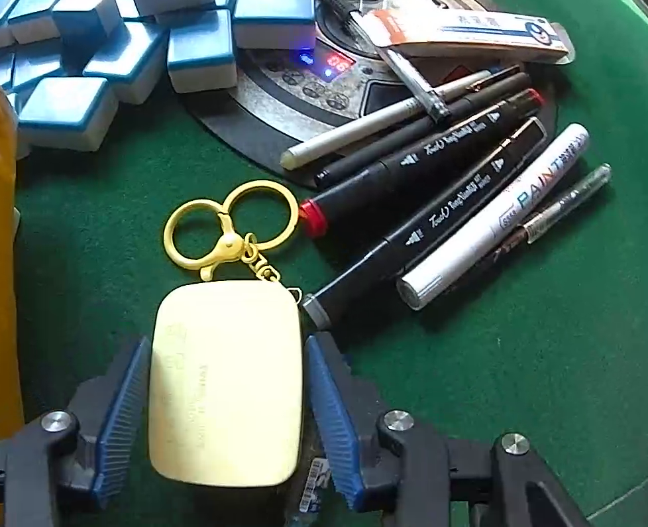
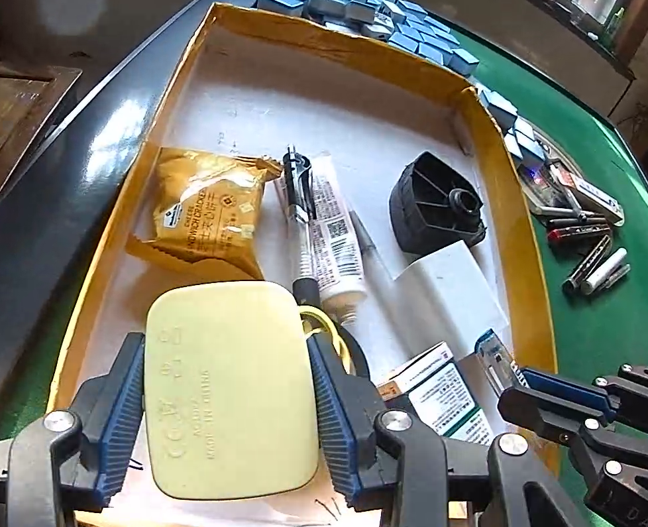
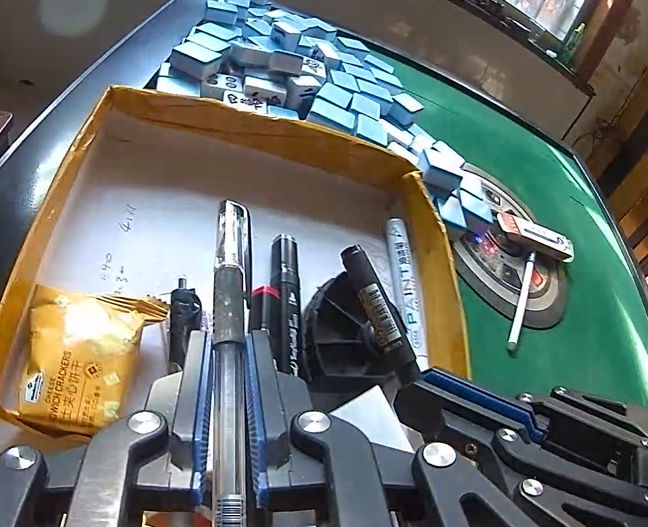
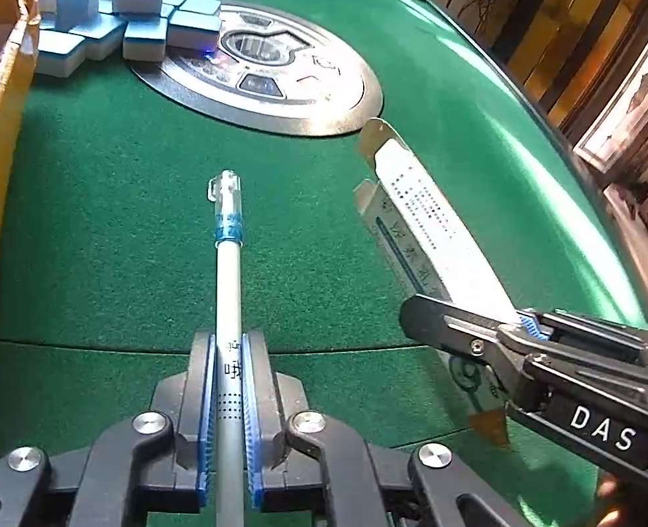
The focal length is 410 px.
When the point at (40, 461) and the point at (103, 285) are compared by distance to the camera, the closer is the point at (40, 461).
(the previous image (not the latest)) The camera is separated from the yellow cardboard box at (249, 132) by 0.252 meters.
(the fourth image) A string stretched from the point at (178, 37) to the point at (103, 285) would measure 0.215 meters.
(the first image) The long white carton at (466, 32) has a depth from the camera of 0.181 meters.
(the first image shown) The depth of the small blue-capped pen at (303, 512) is 0.109 meters.
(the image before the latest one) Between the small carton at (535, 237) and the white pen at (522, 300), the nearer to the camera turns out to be the white pen.
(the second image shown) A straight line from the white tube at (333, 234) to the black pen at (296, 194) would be 0.028 meters long.
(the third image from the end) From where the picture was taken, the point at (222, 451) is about 0.094 meters away.
